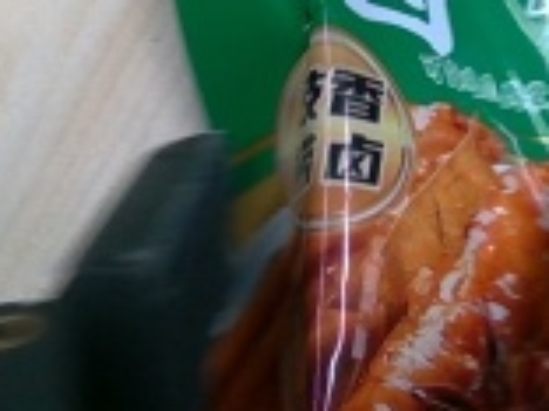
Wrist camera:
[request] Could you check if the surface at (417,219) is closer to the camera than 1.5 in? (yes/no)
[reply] No
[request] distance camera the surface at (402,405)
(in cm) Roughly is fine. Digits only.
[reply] 8
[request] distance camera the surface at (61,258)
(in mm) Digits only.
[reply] 114
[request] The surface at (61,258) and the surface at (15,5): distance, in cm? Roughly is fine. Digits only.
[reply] 4
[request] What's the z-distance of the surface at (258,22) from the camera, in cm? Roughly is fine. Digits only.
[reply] 10
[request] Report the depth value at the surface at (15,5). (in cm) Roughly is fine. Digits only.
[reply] 13
